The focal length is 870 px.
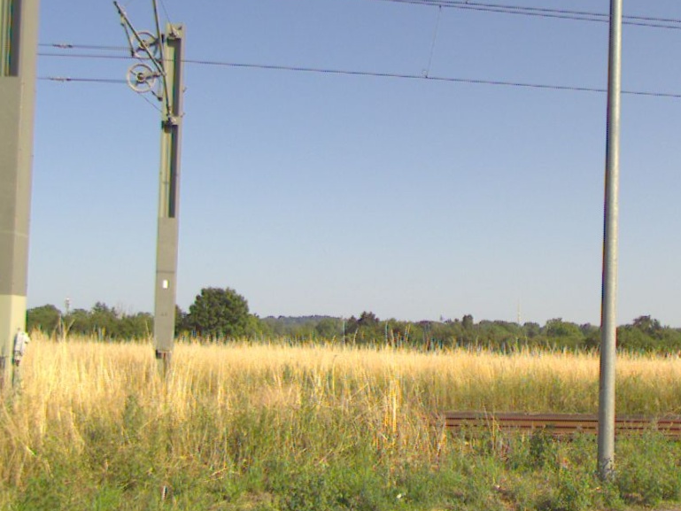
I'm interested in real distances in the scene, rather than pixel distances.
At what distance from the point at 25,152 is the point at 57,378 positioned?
88.8 inches

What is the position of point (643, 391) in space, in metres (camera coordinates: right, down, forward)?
(6.01, 2.60, 16.82)

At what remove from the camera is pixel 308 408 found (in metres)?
7.98

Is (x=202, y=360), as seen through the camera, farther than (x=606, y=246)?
Yes

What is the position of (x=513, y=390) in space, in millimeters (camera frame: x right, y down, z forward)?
(3411, 2573, 16901)

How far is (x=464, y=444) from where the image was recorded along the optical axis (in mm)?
8708

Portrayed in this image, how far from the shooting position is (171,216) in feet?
57.6

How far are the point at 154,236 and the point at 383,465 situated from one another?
35.2 feet

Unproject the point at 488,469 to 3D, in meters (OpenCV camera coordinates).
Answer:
(1.32, 1.83, 7.60)

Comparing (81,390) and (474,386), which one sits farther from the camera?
(474,386)

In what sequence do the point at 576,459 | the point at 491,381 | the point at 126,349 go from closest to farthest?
1. the point at 576,459
2. the point at 491,381
3. the point at 126,349

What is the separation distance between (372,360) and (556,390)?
369cm

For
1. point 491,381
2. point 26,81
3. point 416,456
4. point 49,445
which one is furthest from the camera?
point 491,381

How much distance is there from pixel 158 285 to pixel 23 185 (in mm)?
8871

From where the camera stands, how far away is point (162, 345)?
16.8 metres

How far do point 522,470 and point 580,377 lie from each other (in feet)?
34.3

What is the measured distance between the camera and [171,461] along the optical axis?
7.09 meters

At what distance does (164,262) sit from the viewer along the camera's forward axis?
17395 mm

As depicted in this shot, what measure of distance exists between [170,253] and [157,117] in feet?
8.51

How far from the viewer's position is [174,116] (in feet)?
58.3

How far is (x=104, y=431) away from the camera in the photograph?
7356mm

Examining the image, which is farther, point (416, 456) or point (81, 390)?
point (81, 390)

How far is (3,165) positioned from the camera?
8334 millimetres
